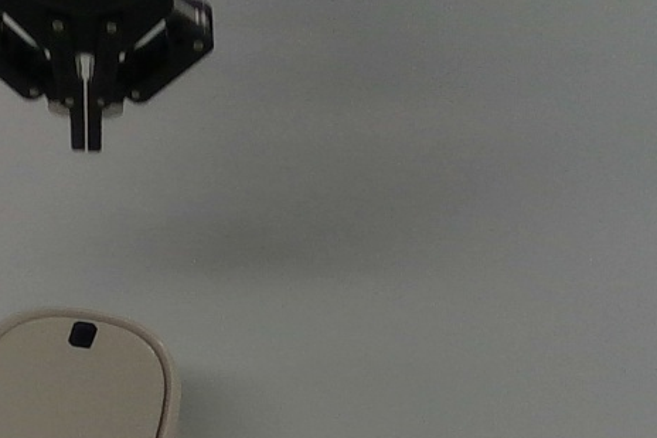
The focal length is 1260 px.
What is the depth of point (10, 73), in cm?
63.2
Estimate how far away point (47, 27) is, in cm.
59.7
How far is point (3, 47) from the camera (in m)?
0.62
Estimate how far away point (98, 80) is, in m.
0.64
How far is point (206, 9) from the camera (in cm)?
62.5
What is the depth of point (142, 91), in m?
0.65
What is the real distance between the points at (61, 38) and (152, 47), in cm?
5.6
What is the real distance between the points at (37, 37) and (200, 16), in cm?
8.0
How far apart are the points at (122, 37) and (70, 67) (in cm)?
3.5
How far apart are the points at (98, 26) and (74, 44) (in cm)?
2.5
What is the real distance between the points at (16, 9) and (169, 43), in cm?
7.5
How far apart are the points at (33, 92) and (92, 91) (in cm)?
3.0
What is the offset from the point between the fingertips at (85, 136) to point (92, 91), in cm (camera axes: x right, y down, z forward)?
0.9, -1.4, -4.8
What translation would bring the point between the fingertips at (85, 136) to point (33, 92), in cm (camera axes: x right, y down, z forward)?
-2.1, -1.3, -5.1
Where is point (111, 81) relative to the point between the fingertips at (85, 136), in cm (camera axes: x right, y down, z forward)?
1.9, -1.8, -5.4
